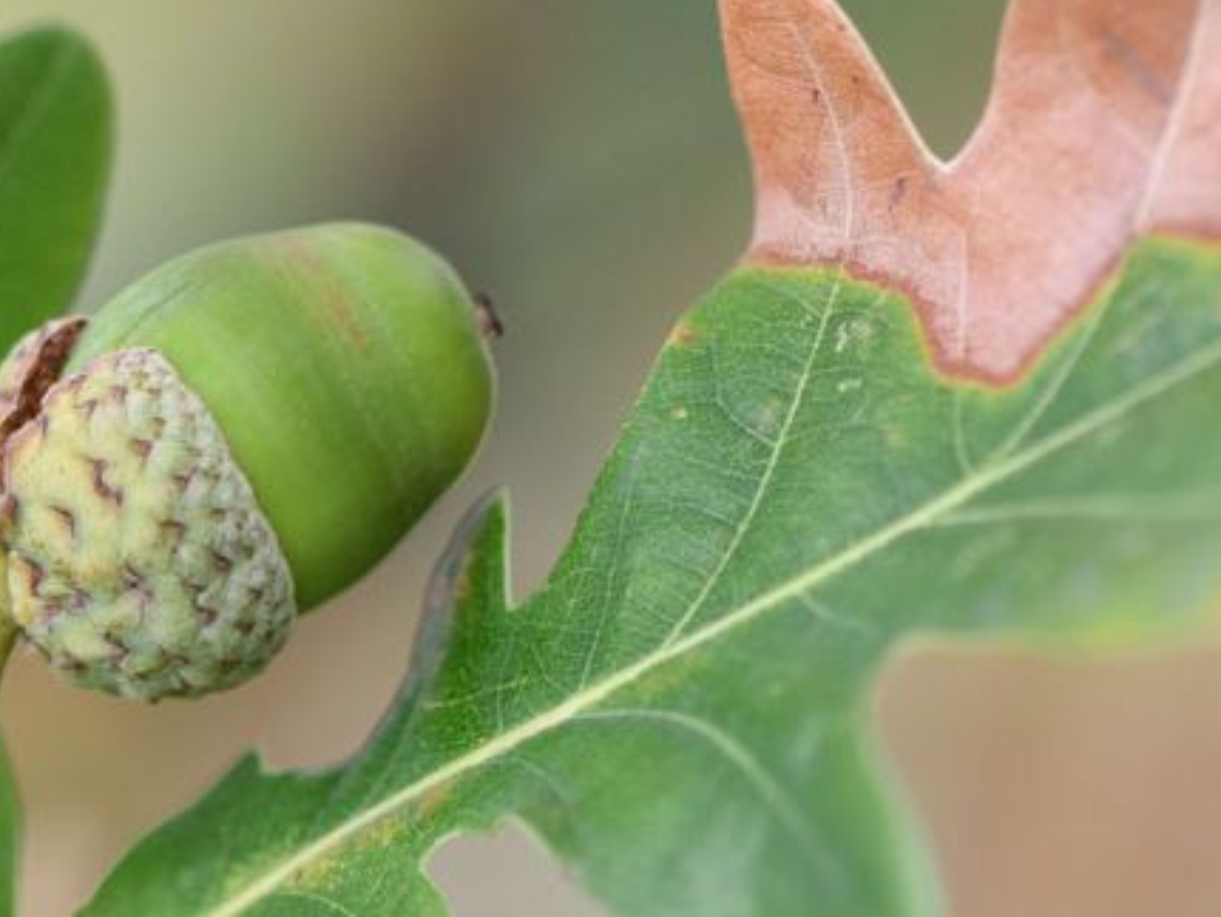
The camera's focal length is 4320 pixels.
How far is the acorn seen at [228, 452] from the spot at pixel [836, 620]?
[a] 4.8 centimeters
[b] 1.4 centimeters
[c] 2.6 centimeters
c
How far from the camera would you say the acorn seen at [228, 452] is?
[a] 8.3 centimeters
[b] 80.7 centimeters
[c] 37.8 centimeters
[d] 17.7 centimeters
d
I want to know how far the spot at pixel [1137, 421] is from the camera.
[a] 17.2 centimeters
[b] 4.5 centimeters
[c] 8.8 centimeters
a
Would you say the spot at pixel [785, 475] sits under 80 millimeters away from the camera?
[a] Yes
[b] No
b
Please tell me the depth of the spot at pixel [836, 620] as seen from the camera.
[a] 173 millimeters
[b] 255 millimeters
a
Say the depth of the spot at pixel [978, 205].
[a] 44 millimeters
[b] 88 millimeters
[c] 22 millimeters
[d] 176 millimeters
d
